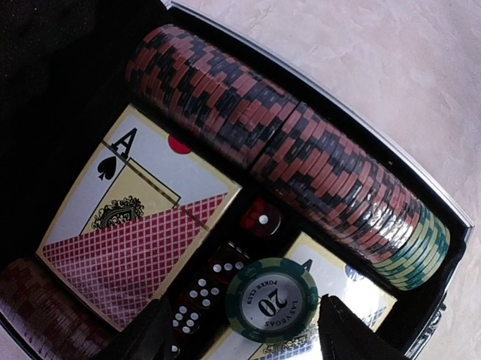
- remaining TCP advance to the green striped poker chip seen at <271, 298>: 0.3 inches
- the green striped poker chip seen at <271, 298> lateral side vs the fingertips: Right
